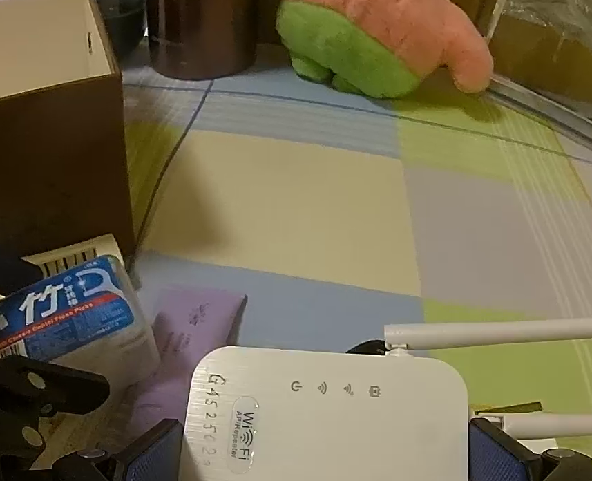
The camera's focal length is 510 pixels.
> Is the Wi-Fi repeater at (327, 446) in excess of 8.2cm from the lens?
Options: No | Yes
Yes
> Estimate how far from the lens point (43, 358) is.
Options: 9.2cm | 17.8cm
17.8cm
> From where the camera stands, is point (140, 223) or point (179, 118) closer?
Options: point (140, 223) | point (179, 118)
point (140, 223)
> What is the distance between the camera and point (452, 319)?
Options: 47.9cm | 17.0cm | 28.6cm | 80.3cm
28.6cm
> Of point (469, 166) and point (17, 119), is the latter farther from the camera?
Options: No | Yes
No
> Determine whether point (407, 5) is positioned at a distance of less than 23cm from the camera.
Options: Yes | No
No
> Give the 3D distance separating the Wi-Fi repeater at (327, 446) and point (469, 166).
Options: 133.9cm | 53.0cm | 33.3cm | 84.2cm
33.3cm
